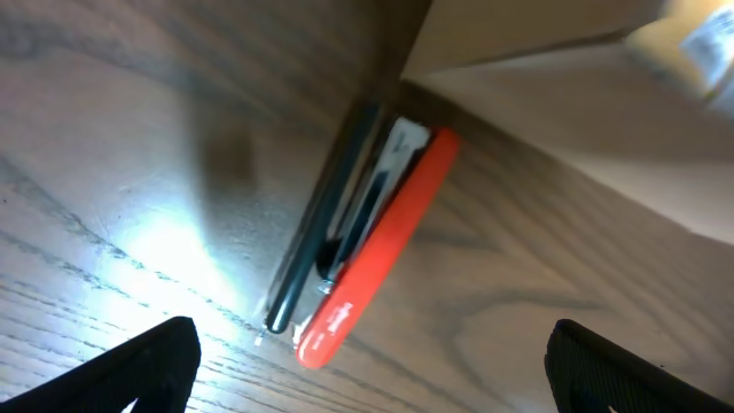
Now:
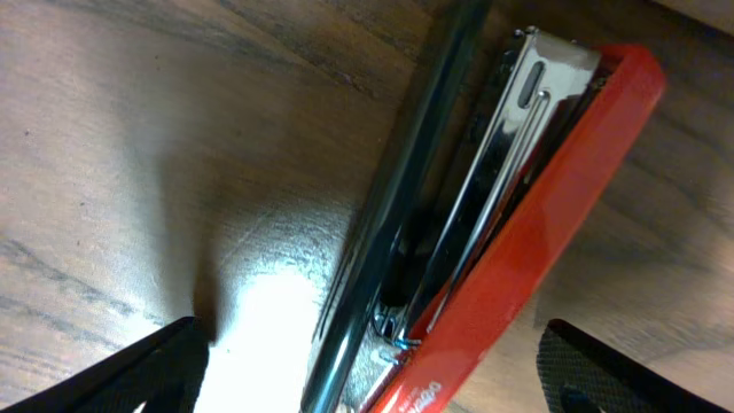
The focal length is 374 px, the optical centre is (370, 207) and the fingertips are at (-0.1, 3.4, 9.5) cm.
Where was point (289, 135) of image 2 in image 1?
[268, 157]
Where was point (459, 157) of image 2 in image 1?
[365, 178]
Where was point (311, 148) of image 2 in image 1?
[280, 165]
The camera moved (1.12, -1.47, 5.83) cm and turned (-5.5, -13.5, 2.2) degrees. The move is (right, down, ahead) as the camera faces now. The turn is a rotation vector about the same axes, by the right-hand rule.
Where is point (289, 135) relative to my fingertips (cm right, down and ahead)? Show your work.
Same point in image 1: (268, 157)
Lens distortion: small
With the camera's turn undone = (268, 157) rotated by (5.5, 13.5, -2.2) degrees = (355, 124)
Parallax in x = 355 - 289 = 66 px
Pixels from centre = 355 - 370 = -15 px
Depth = (focal length × move right - pixels from centre × move ahead) / parallax = (374 × 1.12 - (-15) × 5.83) / 66 = (418.88 - (-87.45)) / 66 = 506.33 / 66 = 7.7 cm
Right of the camera = (x - centre x) × depth / focal length = (289 - 370) × 7.7 / 374 = -1.7 cm
Down from the camera = (y - centre y) × depth / focal length = (135 - 207) × 7.7 / 374 = -1.5 cm
From the fingertips = (right, down, depth) - fingertips = (-1.7, -1.5, 7.7) - (-0.1, 3.4, 9.5) = (-1.6, -4.9, -1.8) cm
If I closed now, would that point be between the fingertips? no
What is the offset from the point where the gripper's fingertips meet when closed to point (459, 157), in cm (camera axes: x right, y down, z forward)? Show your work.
Same point in image 1: (365, 178)
Lens distortion: small
With the camera's turn undone = (365, 178) rotated by (5.5, 13.5, -2.2) degrees = (453, 139)
Parallax in y = 139 - 157 = -18 px
Pixels from centre = 139 - 207 = -68 px
Depth = (focal length × move down - pixels from centre × move ahead) / parallax = (374 × (-1.47) - (-68) × 5.83) / (-18) = (-549.78 - (-396.44)) / (-18) = -153.34 / (-18) = 8.5 cm
Right of the camera = (x - centre x) × depth / focal length = (459 - 370) × 8.5 / 374 = 2.0 cm
Down from the camera = (y - centre y) × depth / focal length = (157 - 207) × 8.5 / 374 = -1.1 cm
From the fingertips = (right, down, depth) - fingertips = (2.0, -1.1, 8.5) - (-0.1, 3.4, 9.5) = (2.1, -4.5, -1.0) cm
If I closed now, would that point be between the fingertips? no
